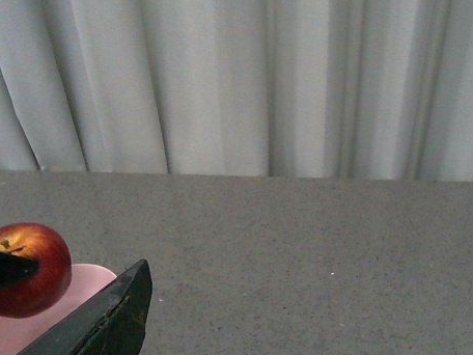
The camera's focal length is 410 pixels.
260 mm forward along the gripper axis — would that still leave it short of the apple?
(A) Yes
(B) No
B
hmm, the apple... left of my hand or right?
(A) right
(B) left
B
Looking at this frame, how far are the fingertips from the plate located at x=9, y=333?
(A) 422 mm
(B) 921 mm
A
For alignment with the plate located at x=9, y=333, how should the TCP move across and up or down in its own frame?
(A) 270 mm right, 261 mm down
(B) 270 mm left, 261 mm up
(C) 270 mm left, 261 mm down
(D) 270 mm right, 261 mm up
C
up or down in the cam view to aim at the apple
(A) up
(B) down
B
